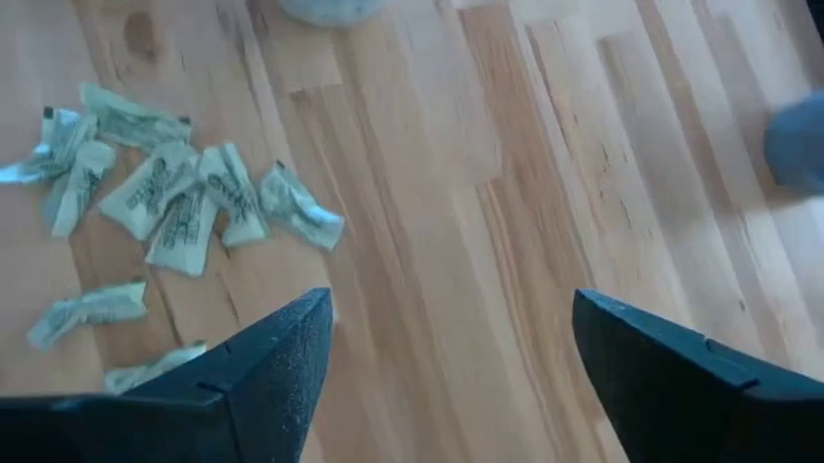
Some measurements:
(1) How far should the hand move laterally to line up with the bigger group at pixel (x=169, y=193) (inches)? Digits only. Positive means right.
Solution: -6.0
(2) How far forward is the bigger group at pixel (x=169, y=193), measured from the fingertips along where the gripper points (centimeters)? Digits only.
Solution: 13.3
